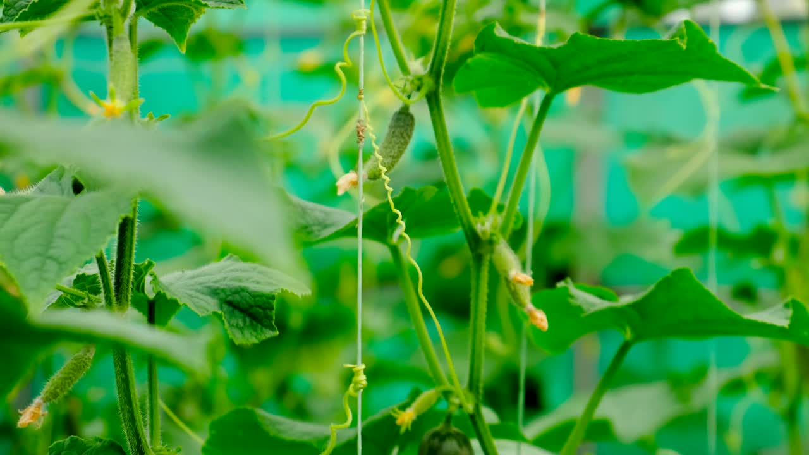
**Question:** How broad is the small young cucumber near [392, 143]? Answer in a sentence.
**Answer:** I'd estimate 1.1 cm.

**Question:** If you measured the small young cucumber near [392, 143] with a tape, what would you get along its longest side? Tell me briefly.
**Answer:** Estimated 3.8 cm.

